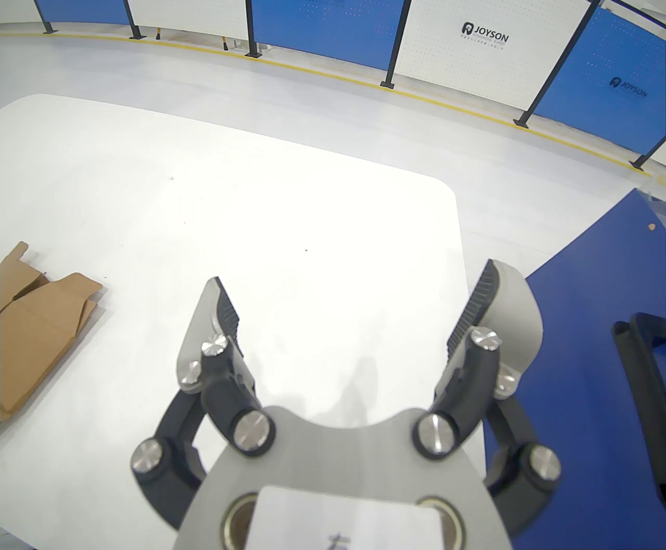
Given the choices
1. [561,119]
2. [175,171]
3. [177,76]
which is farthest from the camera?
[561,119]

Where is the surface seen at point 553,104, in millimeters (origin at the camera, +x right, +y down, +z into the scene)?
(2129, -1613, 2415)

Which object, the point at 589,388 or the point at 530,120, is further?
the point at 530,120

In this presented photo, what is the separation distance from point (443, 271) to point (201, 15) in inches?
156.01

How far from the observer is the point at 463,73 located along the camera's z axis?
2.404 meters

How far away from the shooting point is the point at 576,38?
1954 mm

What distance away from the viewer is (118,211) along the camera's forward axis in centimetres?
33.2

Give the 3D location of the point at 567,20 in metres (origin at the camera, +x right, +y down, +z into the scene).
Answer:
(1.899, -2.059, 1.884)

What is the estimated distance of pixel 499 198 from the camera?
1.821m

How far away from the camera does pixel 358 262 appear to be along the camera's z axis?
35.1cm

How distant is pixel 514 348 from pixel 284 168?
1.469 feet

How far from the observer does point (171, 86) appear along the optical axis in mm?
2046

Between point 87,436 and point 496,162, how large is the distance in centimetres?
268.0

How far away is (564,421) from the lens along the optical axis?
8.49 inches

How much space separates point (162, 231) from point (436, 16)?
299.3cm

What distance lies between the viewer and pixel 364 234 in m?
0.386

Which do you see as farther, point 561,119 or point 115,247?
point 561,119
